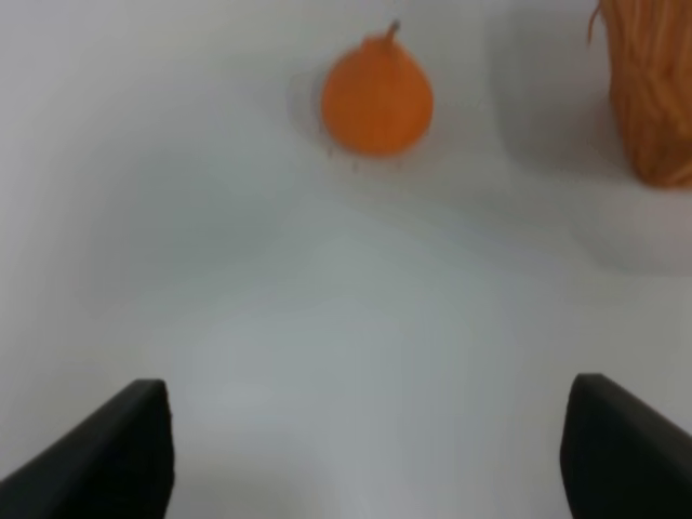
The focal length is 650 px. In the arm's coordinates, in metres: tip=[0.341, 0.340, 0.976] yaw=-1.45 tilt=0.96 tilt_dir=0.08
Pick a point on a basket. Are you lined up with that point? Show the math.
Basket: pixel (650, 31)
Going straight down, the gripper lands: below the image
Gap right in the image: about 0.199 m
Gap up in the image: about 0.308 m
Image right, in the arm's axes = (cos(yaw), sin(yaw)) = (cos(-1.45), sin(-1.45)) = (0.121, -0.993)
Image up, in the arm's axes = (-sin(yaw), cos(yaw)) = (0.993, 0.121)
Move = gap right * image right + gap up * image up = 0.199 * (0.121, -0.993) + 0.308 * (0.993, 0.121) = (0.330, -0.160) m
Goal = tip + move = (0.341, 0.340) + (0.330, -0.160) = (0.671, 0.180) m
Length of the move = sqrt(0.330^2 + (-0.160)^2) = 0.367 m
Lined up (within 0.02 m)? 0.367 >= 0.02, so no
